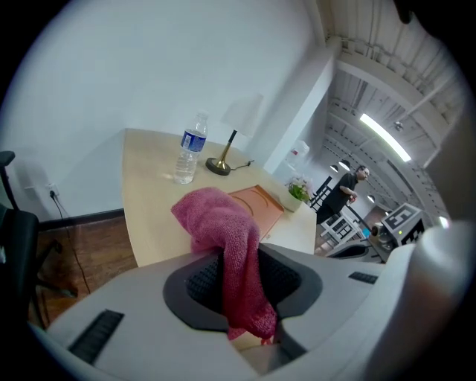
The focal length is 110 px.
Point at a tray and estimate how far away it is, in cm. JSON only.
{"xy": [256, 203], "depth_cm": 33.5}
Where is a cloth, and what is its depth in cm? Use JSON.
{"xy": [227, 246], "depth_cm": 9.0}
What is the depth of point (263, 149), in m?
1.352
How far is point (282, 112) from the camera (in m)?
1.139
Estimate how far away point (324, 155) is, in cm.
438.3
